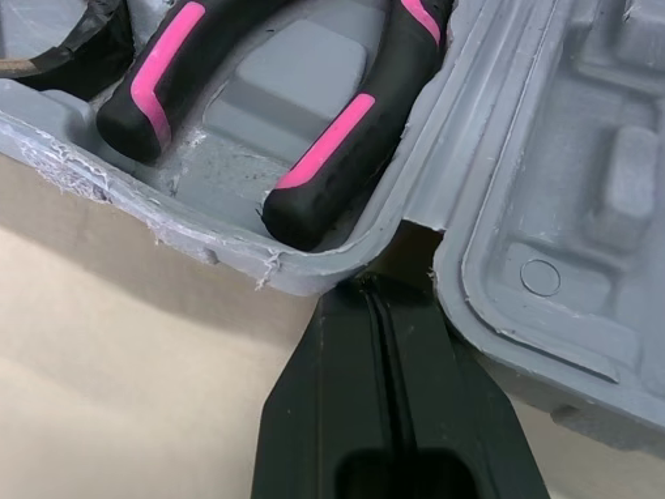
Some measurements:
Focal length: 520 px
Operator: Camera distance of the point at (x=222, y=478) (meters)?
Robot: The depth is 0.084 meters.
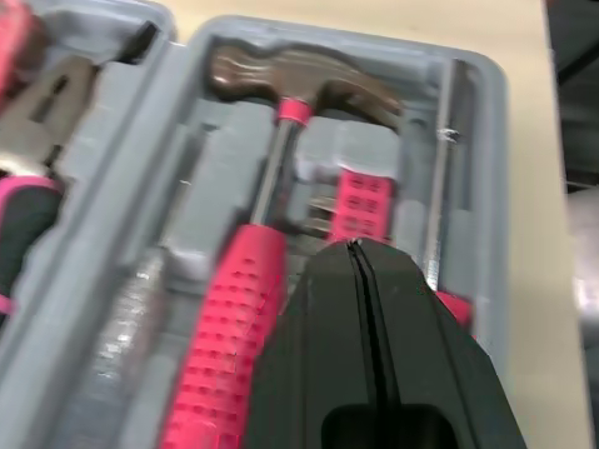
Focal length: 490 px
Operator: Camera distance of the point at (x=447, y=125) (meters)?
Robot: The depth is 0.171 meters.
